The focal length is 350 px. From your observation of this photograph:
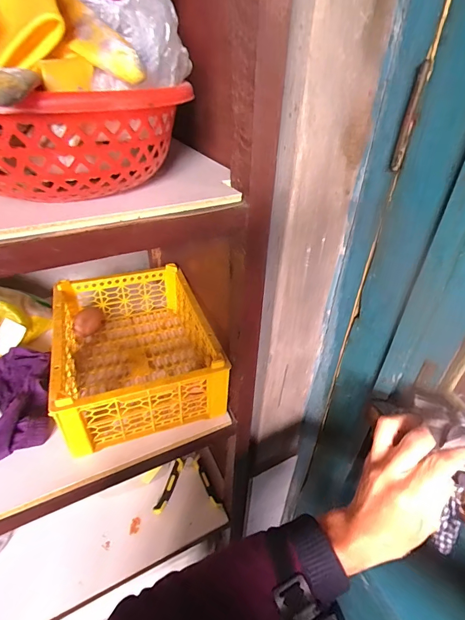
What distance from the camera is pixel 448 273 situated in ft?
1.11

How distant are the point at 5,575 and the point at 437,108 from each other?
95.8 centimetres

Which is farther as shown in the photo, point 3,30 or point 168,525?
point 168,525

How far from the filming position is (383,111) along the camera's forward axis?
1.171 feet

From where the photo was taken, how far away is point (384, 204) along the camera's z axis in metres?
0.39

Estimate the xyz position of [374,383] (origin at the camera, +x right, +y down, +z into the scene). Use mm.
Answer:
(187, 97, 460)

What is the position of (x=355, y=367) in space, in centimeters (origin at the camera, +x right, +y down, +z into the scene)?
(17.4, 8.1, 49.2)

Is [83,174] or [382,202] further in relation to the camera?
[382,202]

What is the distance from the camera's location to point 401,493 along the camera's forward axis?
32.9 cm

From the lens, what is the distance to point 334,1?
283mm

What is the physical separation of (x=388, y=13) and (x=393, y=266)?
23.4 cm

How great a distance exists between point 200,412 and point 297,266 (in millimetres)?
262

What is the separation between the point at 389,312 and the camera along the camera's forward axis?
41.3cm

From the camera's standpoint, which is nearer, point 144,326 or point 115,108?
point 115,108

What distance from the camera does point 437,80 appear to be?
11.94 inches

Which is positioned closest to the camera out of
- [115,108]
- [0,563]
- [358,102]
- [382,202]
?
[115,108]

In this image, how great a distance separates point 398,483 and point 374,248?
9.98 inches

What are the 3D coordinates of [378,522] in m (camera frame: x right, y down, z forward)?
(0.144, 0.209, 0.343)

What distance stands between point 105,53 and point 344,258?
34.5 cm

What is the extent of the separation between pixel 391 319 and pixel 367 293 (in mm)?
45

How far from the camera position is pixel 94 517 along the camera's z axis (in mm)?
726

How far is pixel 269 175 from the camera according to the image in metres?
0.32

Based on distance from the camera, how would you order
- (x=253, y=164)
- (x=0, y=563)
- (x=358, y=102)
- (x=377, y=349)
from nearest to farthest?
(x=253, y=164), (x=358, y=102), (x=377, y=349), (x=0, y=563)
